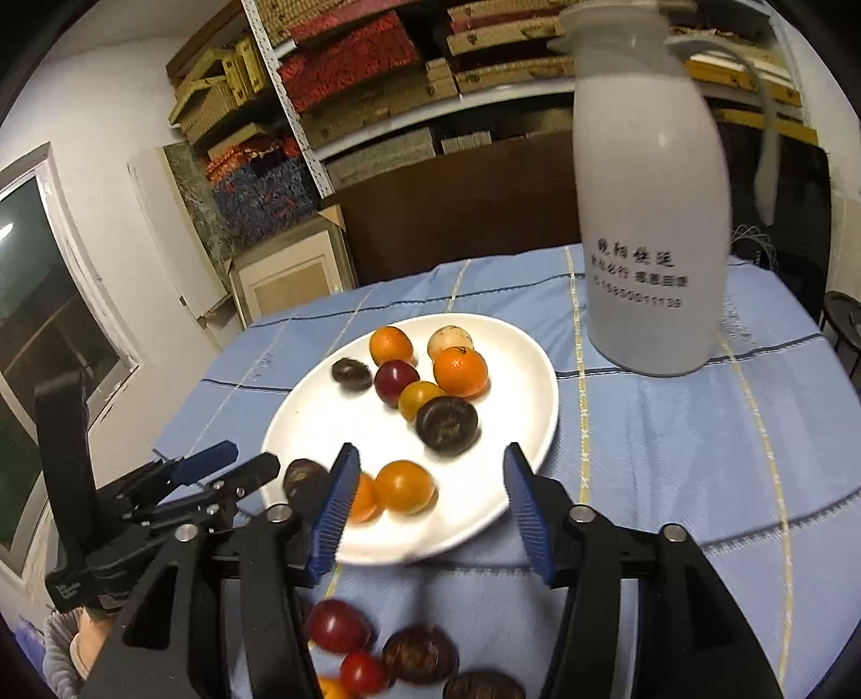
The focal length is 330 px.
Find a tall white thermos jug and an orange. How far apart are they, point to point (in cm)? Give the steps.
Tall white thermos jug: pixel (650, 166), depth ≈ 14.7 cm
Orange: pixel (458, 367), depth ≈ 26.2 cm
Offset across the image ≈ 17.3 cm
Depth offset = 26.2 - 14.7 = 11.5 cm
Total distance = √(offset across the image² + depth offset²) = √(17.3² + 11.5²) = 20.8 cm
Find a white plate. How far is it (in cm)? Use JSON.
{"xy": [318, 416], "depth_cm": 32.0}
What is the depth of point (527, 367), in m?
0.26
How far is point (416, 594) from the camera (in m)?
0.17
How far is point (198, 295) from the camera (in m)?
1.17
